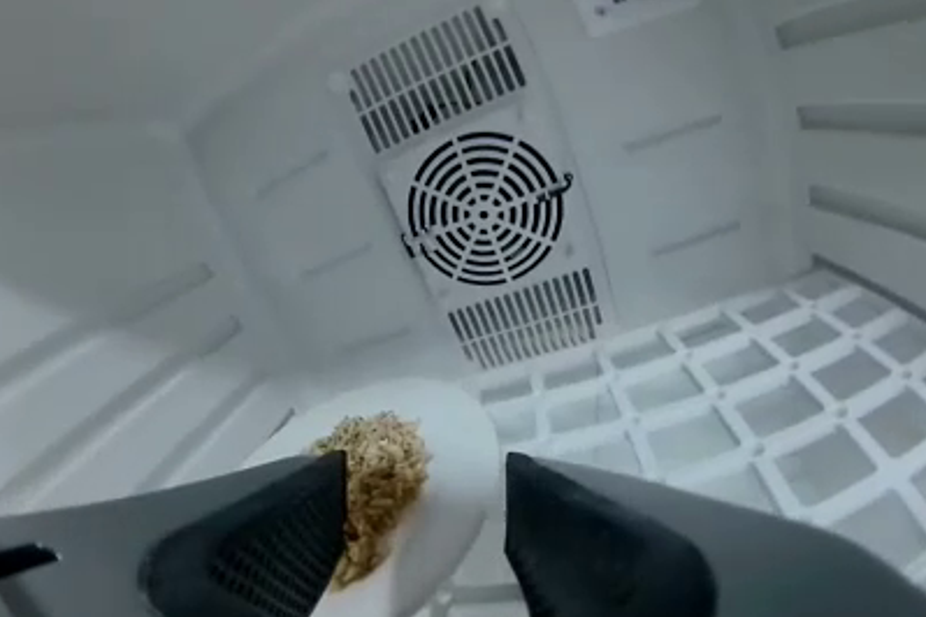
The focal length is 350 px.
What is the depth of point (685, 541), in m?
0.04
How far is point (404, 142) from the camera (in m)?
0.18
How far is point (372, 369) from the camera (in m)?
0.24
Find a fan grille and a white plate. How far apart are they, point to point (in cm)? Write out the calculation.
Fan grille: pixel (483, 198), depth ~ 17.3 cm
White plate: pixel (437, 532), depth ~ 10.9 cm
Offset across the image ~ 13.4 cm
Depth offset = 17.3 - 10.9 = 6.4 cm
Distance = sqrt(offset across the image**2 + depth offset**2) = sqrt(13.4**2 + 6.4**2) = 14.8 cm
